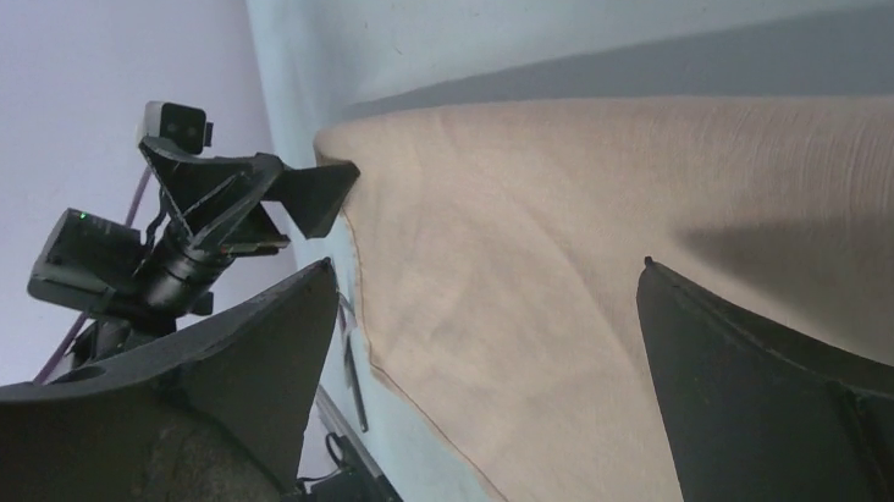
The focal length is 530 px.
Operator: Give the lateral move that would center the gripper on the cloth near (820, 203).
Robot: 0.082 m to the right.
